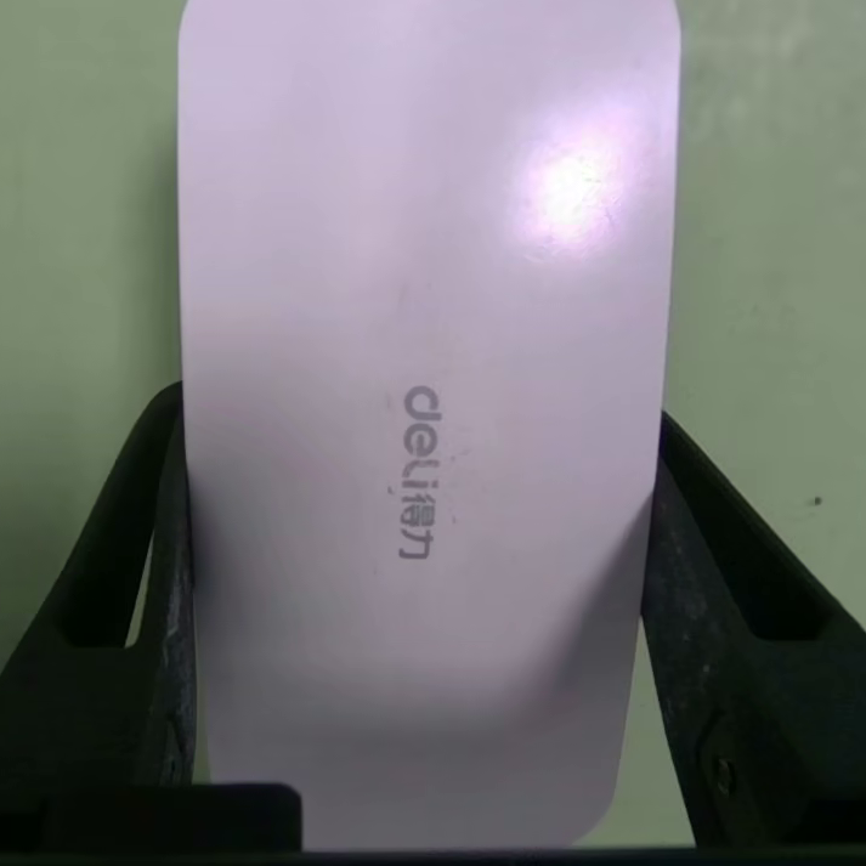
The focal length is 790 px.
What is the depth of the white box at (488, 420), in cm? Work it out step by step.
Actual size ≈ 6.7 cm
Edge pixels: (184, 420), (658, 420)
Size in the image = 658 − 184 = 474 px
Depth = focal length × actual size / size in the image = 790 × 6.7 / 474 = 11.2 cm
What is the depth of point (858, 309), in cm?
13.5
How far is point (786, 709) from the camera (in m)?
0.076
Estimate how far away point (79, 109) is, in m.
0.140
